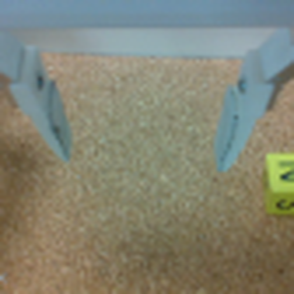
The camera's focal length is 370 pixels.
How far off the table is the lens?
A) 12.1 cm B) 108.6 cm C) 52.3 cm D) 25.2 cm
D)
